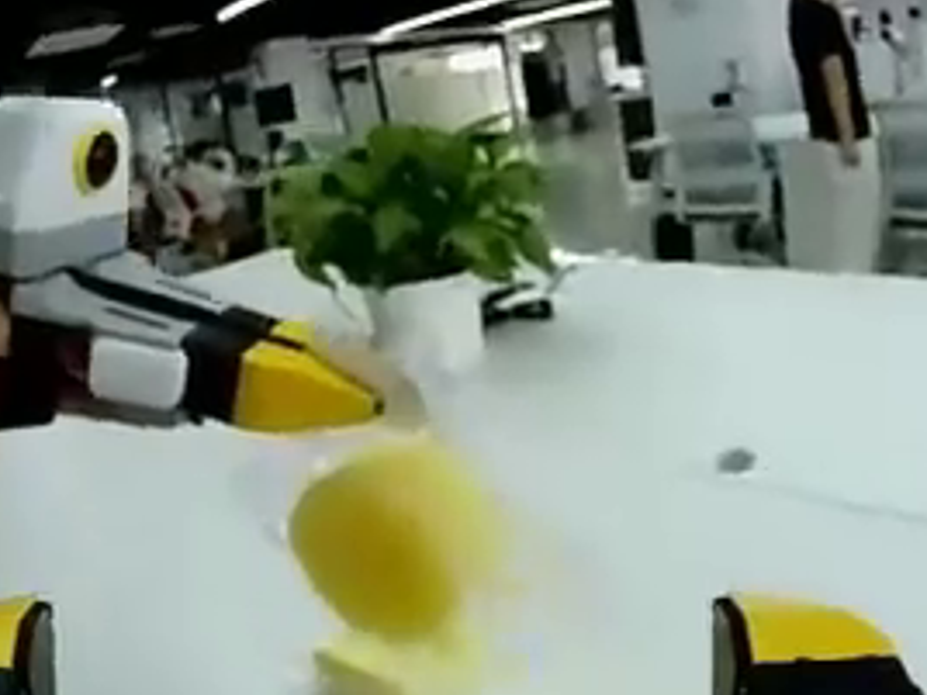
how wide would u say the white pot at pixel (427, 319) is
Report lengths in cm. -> 14 cm
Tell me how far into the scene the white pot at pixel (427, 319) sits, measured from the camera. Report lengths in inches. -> 35 in
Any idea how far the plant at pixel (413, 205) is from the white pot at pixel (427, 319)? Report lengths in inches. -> 6 in
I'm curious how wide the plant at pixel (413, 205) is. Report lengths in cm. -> 19 cm
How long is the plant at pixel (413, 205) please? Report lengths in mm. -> 343 mm
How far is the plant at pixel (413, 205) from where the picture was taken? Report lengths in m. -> 0.85 m
